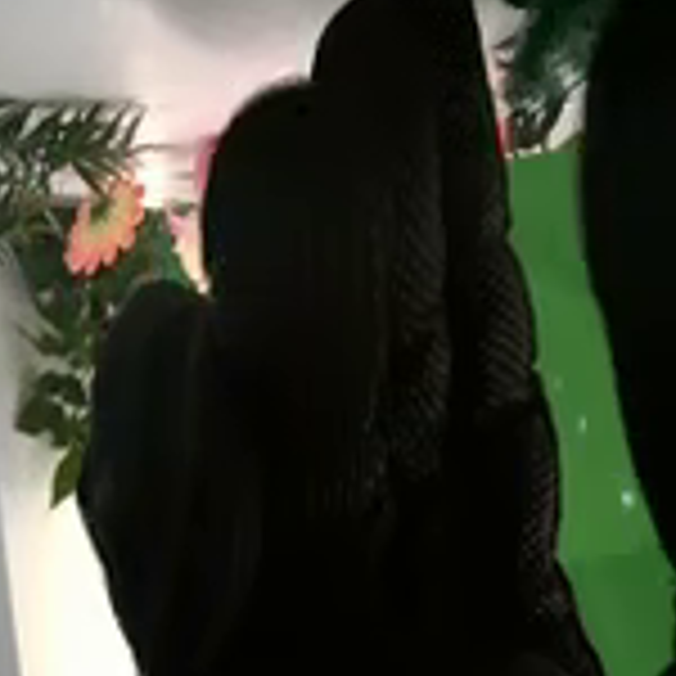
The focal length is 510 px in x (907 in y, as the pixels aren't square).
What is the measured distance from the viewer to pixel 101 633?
316.9 centimetres

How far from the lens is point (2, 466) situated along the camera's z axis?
269.7 centimetres

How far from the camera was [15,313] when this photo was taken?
2.823 m

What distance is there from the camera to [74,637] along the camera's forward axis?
2.996 meters

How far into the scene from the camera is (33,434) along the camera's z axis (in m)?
2.863
